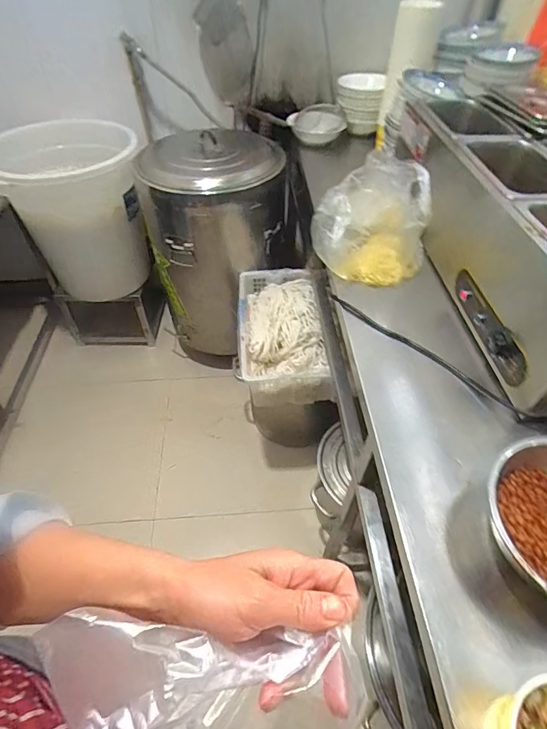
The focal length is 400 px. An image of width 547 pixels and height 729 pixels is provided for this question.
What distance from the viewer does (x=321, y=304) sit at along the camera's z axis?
3.861 feet

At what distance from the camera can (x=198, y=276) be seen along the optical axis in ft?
4.503

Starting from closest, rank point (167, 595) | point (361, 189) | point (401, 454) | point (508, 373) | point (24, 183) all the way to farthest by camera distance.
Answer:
point (167, 595) < point (508, 373) < point (401, 454) < point (361, 189) < point (24, 183)

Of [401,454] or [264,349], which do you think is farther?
[264,349]

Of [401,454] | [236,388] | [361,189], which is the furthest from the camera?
[236,388]

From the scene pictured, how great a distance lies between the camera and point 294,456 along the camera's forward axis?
149.2 cm

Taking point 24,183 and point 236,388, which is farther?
point 236,388

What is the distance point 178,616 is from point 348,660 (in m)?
0.103

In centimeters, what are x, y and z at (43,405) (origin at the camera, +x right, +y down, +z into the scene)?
(-98.4, 17.5, 170.1)

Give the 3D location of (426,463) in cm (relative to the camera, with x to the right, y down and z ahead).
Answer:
(27.9, 18.1, 72.2)

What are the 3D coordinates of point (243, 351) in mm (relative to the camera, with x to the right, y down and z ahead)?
(-85, -36, 1113)

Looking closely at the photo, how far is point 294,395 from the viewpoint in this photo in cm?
116.0

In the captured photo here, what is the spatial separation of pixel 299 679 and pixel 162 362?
5.452 feet

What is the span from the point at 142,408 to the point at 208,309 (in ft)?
1.711

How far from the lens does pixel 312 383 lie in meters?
1.097

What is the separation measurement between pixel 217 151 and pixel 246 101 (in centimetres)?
33.3

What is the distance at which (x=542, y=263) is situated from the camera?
0.769 m

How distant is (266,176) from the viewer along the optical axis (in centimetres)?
114.2

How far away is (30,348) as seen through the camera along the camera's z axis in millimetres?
1950

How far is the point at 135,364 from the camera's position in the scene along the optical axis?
1801mm

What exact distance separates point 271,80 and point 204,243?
0.570 m

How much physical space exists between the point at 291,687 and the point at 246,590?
0.055 metres

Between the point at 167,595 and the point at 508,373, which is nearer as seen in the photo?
the point at 167,595
